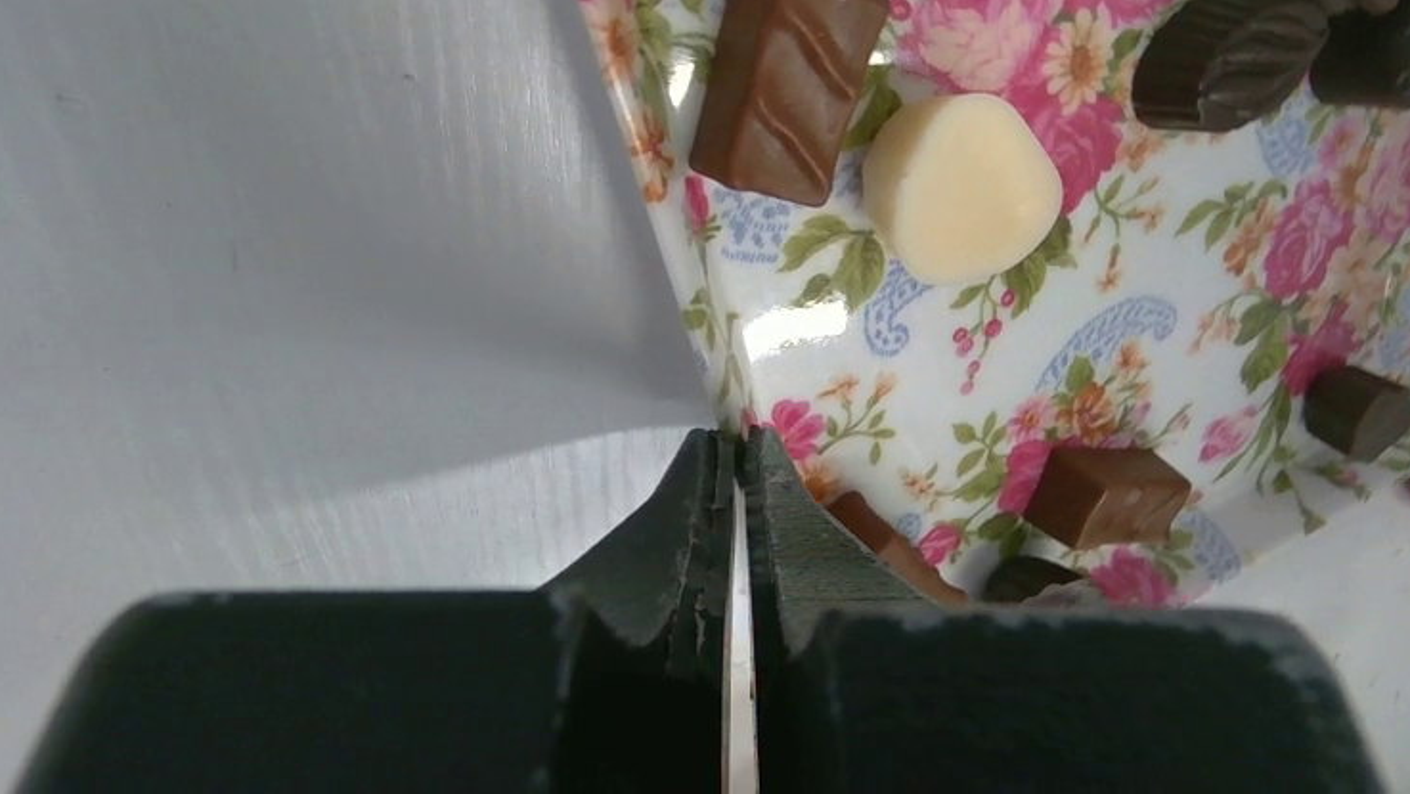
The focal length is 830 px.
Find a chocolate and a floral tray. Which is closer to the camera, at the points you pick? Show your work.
Chocolate: at (802, 20), depth ≈ 12.4 cm
Floral tray: at (1294, 243), depth ≈ 20.5 cm
Comparison: 12.4 < 20.5
Closer to the camera: chocolate
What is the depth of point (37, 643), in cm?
13.3
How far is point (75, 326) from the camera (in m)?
0.116
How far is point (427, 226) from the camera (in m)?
0.128
